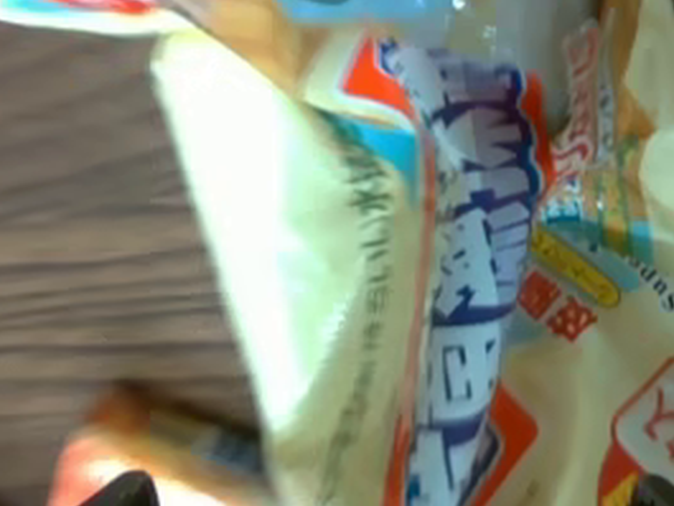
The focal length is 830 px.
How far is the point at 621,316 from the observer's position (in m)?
0.148

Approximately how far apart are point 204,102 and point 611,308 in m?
0.090

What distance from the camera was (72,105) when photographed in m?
0.185

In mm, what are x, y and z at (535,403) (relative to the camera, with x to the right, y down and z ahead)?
(35, 26, 145)

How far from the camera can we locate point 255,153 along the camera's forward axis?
0.166m

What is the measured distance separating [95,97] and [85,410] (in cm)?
8.2

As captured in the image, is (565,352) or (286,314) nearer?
(565,352)

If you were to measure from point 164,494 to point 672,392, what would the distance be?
0.112 meters

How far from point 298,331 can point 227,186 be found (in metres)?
0.033

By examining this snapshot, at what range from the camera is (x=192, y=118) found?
173 mm

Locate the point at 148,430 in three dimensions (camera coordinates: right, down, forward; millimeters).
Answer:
(-45, 43, 203)

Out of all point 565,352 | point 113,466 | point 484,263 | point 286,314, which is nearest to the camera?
point 484,263

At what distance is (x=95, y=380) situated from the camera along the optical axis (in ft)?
0.697

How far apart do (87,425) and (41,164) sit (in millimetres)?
69

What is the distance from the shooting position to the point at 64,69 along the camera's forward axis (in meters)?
0.182

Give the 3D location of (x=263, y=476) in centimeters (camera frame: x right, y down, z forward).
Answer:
(-1.7, 5.2, 19.6)

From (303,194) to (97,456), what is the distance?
83 millimetres

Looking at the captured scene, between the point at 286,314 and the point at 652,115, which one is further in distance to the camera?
the point at 286,314

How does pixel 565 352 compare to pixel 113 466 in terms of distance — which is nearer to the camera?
pixel 565 352

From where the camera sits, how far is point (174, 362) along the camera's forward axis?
0.205 meters

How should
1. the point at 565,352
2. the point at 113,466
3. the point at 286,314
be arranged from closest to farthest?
the point at 565,352
the point at 286,314
the point at 113,466

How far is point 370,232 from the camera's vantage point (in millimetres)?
161

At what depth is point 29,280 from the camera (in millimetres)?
206
